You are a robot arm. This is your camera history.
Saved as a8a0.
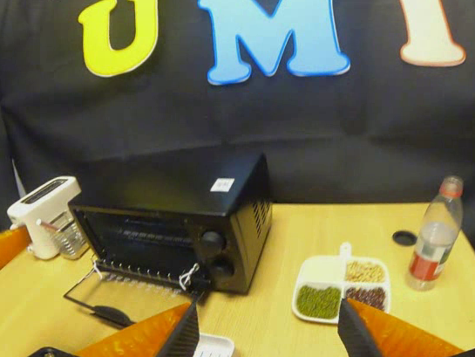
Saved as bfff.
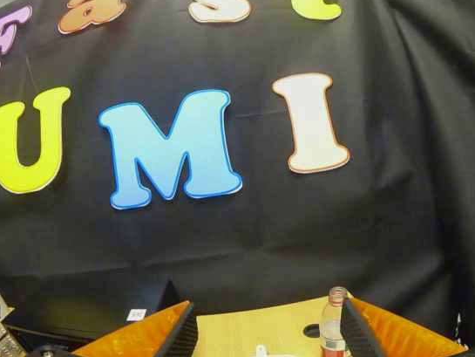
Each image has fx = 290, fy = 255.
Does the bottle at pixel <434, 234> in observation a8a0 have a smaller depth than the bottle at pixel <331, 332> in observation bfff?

Yes.

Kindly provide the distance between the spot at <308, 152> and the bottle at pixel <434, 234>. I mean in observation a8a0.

About 38.1 cm.

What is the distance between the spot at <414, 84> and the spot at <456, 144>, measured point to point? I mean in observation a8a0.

About 19.0 cm.

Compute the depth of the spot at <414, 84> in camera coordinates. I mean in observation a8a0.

About 50.2 cm.

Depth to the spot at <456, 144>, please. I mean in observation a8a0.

About 50.4 cm.

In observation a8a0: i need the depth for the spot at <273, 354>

About 31.0 cm.

